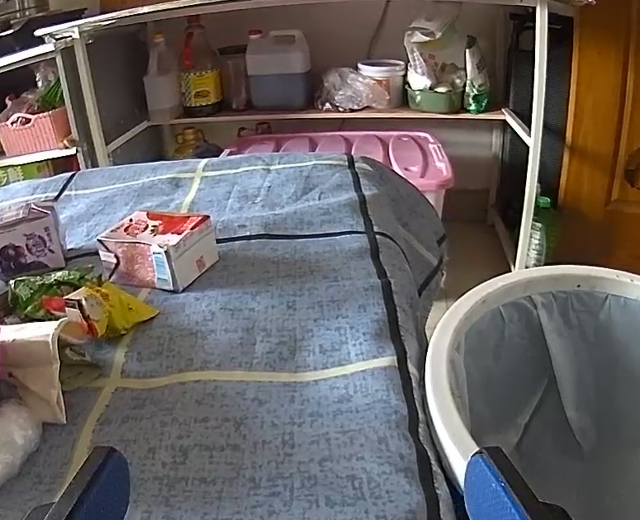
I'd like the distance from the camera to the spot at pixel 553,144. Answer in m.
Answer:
1.204
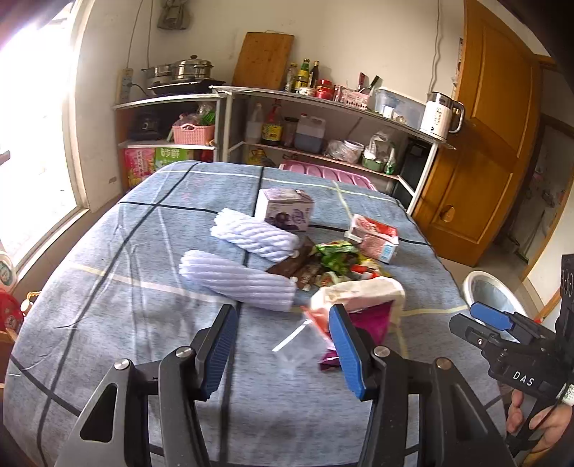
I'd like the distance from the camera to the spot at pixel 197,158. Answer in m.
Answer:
1.100
